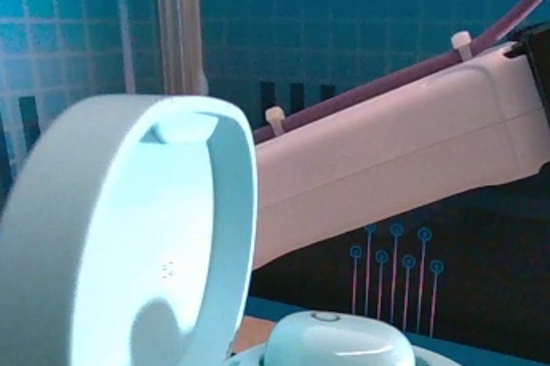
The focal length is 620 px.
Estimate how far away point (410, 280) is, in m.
0.789
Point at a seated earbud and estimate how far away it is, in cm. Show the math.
Pixel: (323, 354)
Opposite edges: (264, 354), (413, 354)
Apparent size = 413 - 264 = 149 px
True size ~ 2.1 cm
Distance = focal length * true size / apparent size = 620 * 2.1 / 149 = 8.7 cm
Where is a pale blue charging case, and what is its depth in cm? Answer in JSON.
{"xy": [128, 346], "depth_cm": 7.6}
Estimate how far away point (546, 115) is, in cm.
25.5
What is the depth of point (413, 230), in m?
0.766
